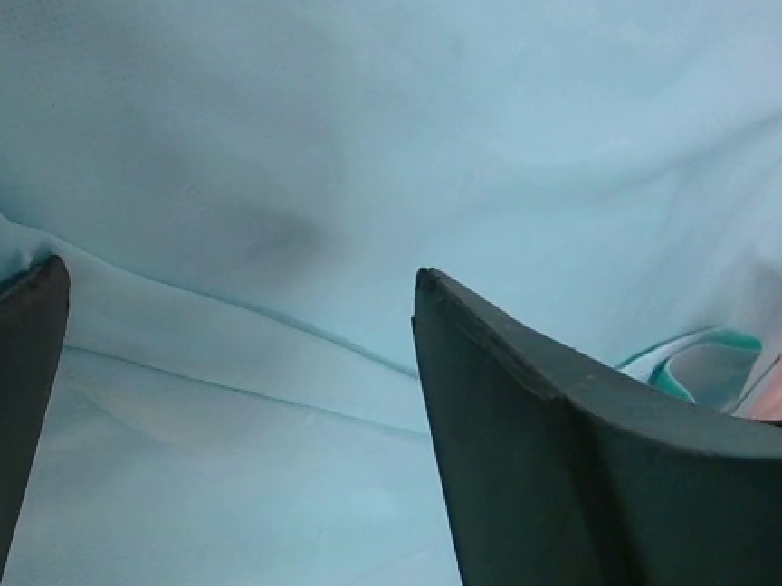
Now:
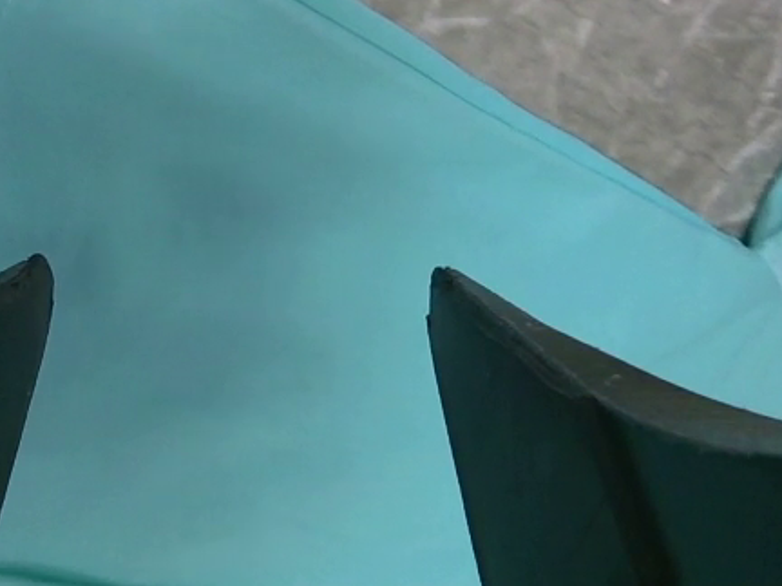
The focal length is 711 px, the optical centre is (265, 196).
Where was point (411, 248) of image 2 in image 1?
out of view
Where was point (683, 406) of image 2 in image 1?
on the gripper
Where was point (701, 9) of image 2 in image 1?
out of view
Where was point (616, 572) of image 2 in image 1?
on the gripper
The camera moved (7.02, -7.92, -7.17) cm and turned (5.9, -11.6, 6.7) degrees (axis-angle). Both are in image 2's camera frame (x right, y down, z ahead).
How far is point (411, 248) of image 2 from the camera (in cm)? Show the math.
In image 1: out of view, so can't triangulate
Depth ~ 26.4 cm
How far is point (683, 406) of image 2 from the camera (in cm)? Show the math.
In image 1: it moves with the camera, so can't triangulate
Depth ~ 7.9 cm
